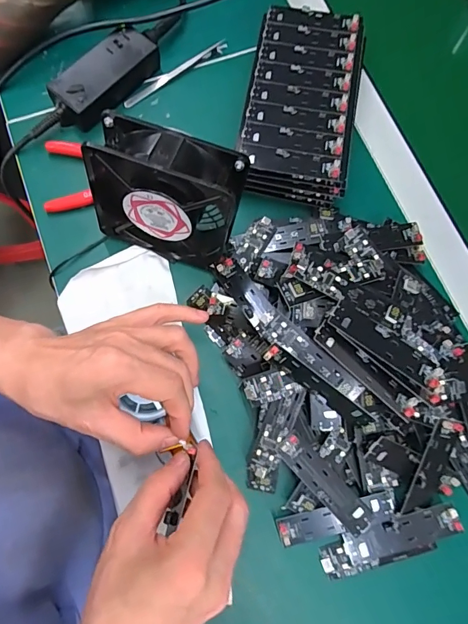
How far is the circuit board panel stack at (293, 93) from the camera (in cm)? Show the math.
Edge pixels: (313, 10), (288, 200)
Physical span ≈ 19.2 cm
Span in pixels = √((313 - 288)² + (200 - 10)²) = 192 px
Focal length ≈ 420 px
Depth = focal length · physical span / span in pixels = 420 · 19.2 / 192 = 42.0 cm
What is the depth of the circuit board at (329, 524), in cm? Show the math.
Edge pixels: (278, 534), (394, 504)
Physical span ≈ 9.5 cm
Span in pixels = √((394 - 278)² + (534 - 504)²) = 120 px
Depth = focal length · physical span / span in pixels = 420 · 9.5 / 120 = 33.2 cm
